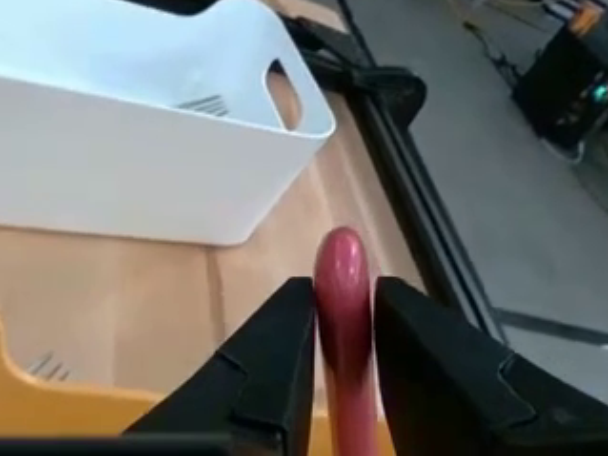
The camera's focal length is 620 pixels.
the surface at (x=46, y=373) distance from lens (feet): 0.8
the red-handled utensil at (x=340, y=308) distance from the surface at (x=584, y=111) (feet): 11.3
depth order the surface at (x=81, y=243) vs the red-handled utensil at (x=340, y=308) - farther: surface at (x=81, y=243)
